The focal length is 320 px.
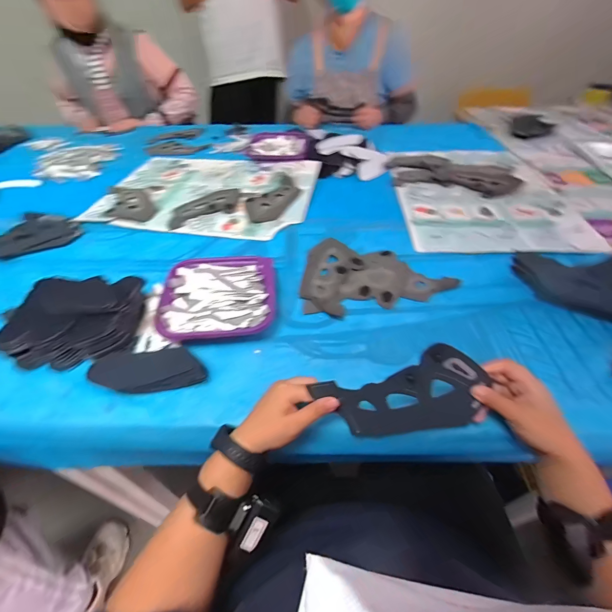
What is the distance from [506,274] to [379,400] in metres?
0.422

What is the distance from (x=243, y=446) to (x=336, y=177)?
0.804m

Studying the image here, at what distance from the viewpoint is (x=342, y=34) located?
1281 millimetres

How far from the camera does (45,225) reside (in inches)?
29.11

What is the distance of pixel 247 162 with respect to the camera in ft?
3.318

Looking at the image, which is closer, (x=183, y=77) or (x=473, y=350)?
(x=473, y=350)

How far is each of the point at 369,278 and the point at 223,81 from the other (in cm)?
175.3

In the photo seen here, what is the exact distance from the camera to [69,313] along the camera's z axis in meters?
0.451

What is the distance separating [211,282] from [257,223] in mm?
246

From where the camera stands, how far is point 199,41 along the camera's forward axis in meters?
1.646

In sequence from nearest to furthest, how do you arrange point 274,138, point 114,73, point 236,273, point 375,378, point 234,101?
point 375,378
point 236,273
point 274,138
point 114,73
point 234,101

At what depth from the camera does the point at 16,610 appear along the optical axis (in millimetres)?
613

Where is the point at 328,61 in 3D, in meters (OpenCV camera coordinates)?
(0.095, -1.043, 1.363)

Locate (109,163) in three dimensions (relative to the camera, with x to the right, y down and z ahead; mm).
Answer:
(-643, -464, 1044)

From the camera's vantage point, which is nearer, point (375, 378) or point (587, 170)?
point (375, 378)

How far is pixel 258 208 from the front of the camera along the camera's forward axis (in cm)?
79.3

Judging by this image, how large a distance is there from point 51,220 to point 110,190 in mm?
205

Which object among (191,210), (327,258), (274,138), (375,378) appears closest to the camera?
(375,378)

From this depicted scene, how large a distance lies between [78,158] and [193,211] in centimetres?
59.7

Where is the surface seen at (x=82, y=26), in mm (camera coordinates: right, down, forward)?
(-833, -1042, 1194)

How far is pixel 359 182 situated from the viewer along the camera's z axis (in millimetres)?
931

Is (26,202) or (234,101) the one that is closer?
(26,202)

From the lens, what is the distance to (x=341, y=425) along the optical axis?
16.32 inches
